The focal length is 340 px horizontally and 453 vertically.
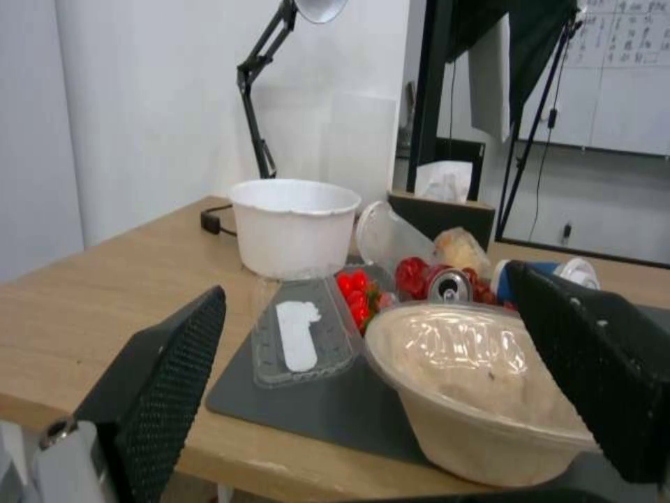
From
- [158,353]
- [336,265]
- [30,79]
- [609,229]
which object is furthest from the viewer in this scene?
[609,229]

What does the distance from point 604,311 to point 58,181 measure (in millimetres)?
1104

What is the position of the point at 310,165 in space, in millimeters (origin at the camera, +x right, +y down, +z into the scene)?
(-67, -173, 834)

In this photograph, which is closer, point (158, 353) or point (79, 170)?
point (158, 353)

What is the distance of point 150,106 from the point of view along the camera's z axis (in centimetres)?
85.8

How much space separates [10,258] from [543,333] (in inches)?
41.38

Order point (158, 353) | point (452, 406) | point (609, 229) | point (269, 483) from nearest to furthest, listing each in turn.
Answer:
point (158, 353) → point (452, 406) → point (269, 483) → point (609, 229)

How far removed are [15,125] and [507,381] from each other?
1028mm

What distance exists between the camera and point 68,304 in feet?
1.298

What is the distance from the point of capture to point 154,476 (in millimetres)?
78

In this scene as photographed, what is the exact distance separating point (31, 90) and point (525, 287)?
1059mm

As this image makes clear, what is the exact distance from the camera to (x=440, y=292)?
1.250 feet

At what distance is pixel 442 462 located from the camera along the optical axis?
0.811ft

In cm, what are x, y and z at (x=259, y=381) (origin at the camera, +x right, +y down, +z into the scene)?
(-7.1, 8.4, 31.0)

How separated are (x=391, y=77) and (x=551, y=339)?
745mm

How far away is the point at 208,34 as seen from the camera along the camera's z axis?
79.9 cm

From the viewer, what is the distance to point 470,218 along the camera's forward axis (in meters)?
0.696

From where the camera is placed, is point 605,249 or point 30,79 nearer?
point 30,79

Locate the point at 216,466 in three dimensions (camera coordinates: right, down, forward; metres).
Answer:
(-0.090, 0.114, 0.250)

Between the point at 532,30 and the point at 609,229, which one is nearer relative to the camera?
the point at 532,30

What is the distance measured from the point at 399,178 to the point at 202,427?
2244mm

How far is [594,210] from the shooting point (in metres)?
2.635

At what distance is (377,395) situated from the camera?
1.051 feet
